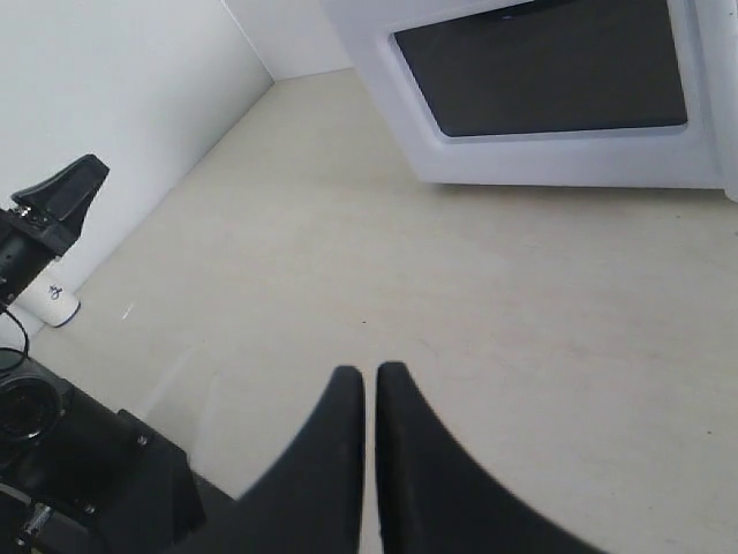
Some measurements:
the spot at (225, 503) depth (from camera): 49.1cm.
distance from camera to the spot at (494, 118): 53.5cm.
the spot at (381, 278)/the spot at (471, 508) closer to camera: The spot at (471, 508).
